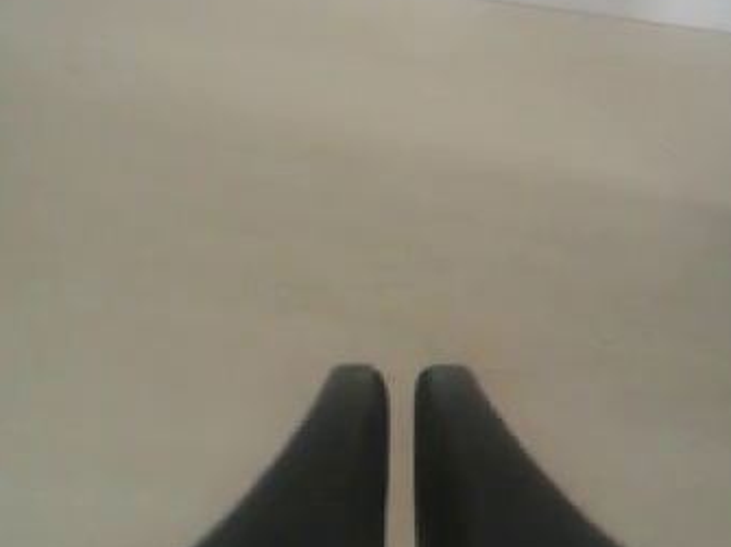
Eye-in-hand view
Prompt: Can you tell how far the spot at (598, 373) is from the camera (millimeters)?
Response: Along the camera's viewing axis, the spot at (598, 373) is 394 mm out.

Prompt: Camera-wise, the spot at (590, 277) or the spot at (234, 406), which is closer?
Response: Between the spot at (590, 277) and the spot at (234, 406), the one more in the foreground is the spot at (234, 406).

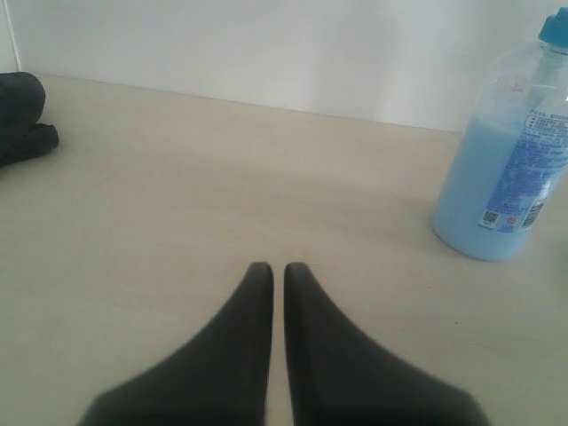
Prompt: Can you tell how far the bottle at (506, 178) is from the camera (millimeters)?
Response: Along the camera's viewing axis, the bottle at (506, 178) is 365 mm out.

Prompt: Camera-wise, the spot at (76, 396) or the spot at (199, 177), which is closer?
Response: Between the spot at (76, 396) and the spot at (199, 177), the one more in the foreground is the spot at (76, 396).

